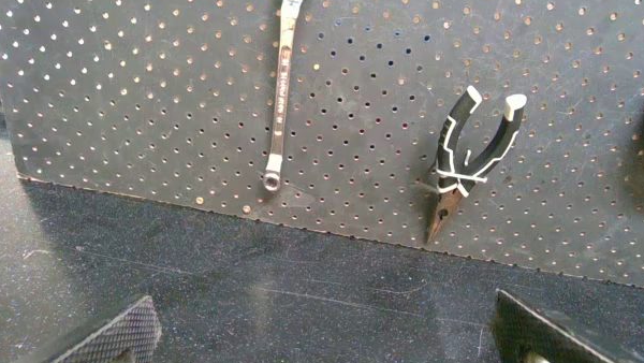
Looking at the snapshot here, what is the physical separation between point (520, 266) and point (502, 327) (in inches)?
13.58

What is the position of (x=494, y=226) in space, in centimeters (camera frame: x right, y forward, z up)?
(17.9, 36.2, -4.6)

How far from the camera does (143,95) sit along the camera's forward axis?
33.3 cm

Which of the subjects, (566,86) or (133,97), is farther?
(133,97)

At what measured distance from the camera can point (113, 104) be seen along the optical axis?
0.34 meters

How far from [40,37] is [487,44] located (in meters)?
0.40

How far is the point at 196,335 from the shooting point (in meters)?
0.25

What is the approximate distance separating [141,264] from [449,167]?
28.1 cm

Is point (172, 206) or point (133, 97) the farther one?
point (172, 206)

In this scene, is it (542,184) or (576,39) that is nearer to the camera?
(576,39)

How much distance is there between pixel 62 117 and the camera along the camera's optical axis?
0.35 meters

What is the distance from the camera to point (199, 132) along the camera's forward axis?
0.34 metres

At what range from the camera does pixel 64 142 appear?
35.8 cm

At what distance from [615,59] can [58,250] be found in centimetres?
50.1

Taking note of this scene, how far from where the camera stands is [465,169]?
31.1 cm

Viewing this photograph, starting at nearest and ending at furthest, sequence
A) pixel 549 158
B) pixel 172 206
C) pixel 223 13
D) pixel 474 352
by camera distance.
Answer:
pixel 474 352, pixel 223 13, pixel 549 158, pixel 172 206

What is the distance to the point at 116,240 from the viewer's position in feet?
1.04

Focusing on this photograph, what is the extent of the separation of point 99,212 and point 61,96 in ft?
0.40

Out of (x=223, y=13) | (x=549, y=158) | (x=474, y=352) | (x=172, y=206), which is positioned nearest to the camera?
(x=474, y=352)

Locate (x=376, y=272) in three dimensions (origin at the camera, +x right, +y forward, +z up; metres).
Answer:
(0.052, 0.336, -0.088)

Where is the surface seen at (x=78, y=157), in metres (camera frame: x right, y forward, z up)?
(-0.259, 0.364, 0.026)

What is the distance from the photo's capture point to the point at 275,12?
0.30m

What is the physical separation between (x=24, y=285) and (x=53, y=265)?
23 millimetres
